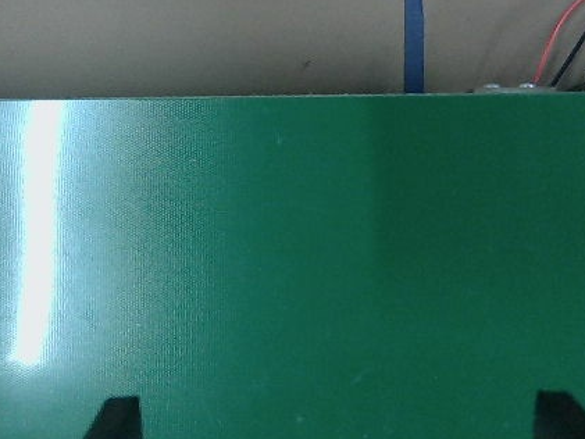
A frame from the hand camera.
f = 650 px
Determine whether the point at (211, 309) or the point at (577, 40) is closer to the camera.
the point at (211, 309)
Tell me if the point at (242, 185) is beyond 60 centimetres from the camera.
no
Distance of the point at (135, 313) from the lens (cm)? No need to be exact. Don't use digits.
twenty-seven centimetres
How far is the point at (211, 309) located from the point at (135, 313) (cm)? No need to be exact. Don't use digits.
three centimetres
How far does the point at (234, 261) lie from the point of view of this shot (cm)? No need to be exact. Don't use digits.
twenty-seven centimetres
